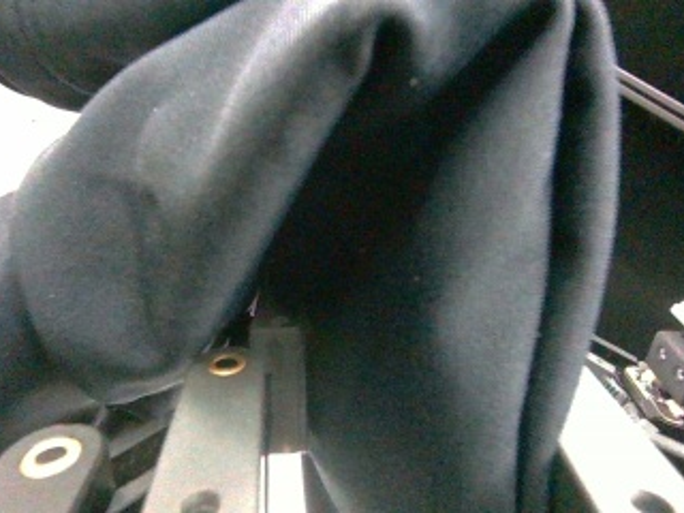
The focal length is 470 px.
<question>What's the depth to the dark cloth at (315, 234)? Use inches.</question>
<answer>Roughly 3.1 inches.</answer>
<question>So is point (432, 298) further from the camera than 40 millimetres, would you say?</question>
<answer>yep</answer>
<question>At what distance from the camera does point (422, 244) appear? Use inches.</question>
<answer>I'd estimate 2.5 inches.</answer>
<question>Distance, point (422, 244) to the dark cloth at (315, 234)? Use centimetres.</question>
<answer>Somewhere around 2.2 centimetres.</answer>
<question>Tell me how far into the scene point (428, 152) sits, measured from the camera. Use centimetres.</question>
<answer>That's 6.2 centimetres.</answer>
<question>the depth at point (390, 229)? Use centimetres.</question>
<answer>6.8 centimetres or so.</answer>
